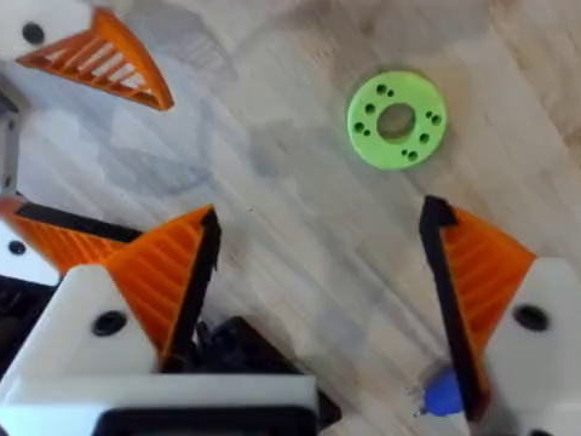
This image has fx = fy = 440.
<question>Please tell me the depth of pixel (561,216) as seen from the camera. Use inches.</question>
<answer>About 17 in from the camera.</answer>
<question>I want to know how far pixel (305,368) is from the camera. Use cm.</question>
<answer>Around 53 cm.</answer>
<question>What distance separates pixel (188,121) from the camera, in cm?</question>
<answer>It's roughly 42 cm from the lens.</answer>
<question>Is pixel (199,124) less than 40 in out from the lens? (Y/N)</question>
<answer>Y</answer>
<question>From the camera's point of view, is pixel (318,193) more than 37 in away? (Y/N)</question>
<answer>N</answer>
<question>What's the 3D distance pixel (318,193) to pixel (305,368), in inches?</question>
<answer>It's about 9 in.</answer>
